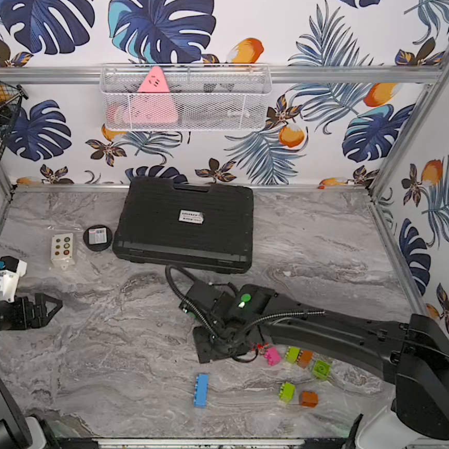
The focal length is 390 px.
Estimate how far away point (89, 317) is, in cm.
96.1
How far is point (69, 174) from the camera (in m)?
1.259
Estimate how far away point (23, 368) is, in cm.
88.4
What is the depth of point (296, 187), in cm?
128.9
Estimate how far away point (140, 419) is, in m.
0.816
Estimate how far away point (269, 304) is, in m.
0.576
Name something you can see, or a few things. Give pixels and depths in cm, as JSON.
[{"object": "black round tape roll", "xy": [97, 238], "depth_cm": 109.0}, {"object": "long blue lego brick", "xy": [201, 386], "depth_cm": 82.8}, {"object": "black plastic tool case", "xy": [156, 215], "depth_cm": 106.9}, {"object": "green lego brick", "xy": [322, 369], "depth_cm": 86.5}, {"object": "orange lego brick", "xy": [307, 398], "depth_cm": 83.7}, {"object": "green lego brick", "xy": [286, 392], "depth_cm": 82.6}]
